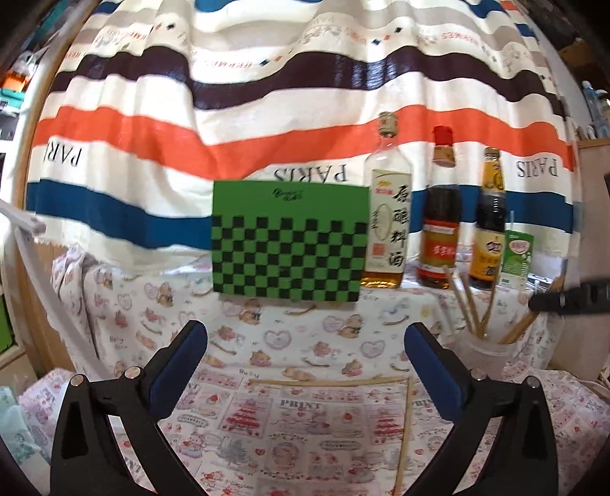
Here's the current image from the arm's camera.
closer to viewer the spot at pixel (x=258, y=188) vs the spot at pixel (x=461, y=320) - the spot at pixel (x=258, y=188)
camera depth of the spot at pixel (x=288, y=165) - 360 millimeters
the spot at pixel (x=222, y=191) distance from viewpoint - 240 millimeters
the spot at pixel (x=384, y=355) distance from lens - 302 millimeters
